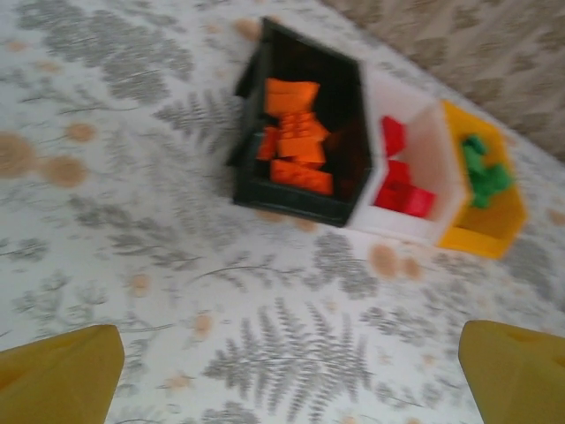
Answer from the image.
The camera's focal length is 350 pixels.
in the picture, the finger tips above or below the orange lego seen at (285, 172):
Below
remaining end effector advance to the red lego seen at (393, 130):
36.3 cm
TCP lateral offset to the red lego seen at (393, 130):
Right: 13.2 cm
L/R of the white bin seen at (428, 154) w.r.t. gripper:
Right
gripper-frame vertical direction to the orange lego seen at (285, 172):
Down
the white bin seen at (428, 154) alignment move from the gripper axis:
Right: 16.8 cm / down: 4.4 cm
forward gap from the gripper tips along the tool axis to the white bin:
32.9 cm
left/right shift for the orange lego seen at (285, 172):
Left: 0.3 cm
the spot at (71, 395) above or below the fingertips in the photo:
Below
